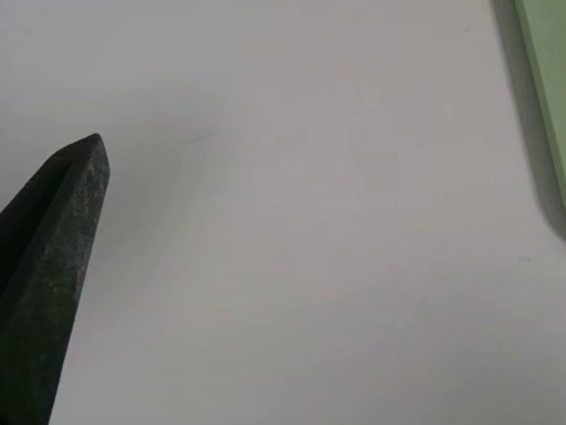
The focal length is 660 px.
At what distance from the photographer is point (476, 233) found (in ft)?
0.937

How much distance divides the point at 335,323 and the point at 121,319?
0.090 metres

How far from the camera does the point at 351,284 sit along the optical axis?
284mm

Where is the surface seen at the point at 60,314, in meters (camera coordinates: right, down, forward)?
(-0.033, 0.015, 0.100)

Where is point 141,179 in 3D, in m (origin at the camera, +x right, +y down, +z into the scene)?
(-0.061, -0.015, 0.284)

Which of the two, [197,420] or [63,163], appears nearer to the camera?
[63,163]

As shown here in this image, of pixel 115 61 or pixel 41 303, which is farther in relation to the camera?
pixel 115 61

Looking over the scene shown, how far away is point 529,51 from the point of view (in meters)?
0.283

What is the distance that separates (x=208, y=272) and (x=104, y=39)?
0.111 meters

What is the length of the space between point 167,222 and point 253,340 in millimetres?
62

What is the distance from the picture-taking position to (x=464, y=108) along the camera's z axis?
0.945ft

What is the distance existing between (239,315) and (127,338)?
0.157 feet

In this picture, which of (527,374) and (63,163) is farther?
(527,374)

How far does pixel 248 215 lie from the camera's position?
0.284 meters

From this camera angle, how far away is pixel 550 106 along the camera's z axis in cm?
27.9

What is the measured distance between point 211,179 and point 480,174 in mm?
118

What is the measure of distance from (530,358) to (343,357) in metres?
0.081

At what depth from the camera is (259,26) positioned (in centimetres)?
28.8

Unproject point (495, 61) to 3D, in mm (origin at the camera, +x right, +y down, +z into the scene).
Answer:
(95, -67, 289)

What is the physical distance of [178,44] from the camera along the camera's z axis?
0.287m

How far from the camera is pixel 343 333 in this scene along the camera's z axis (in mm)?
283
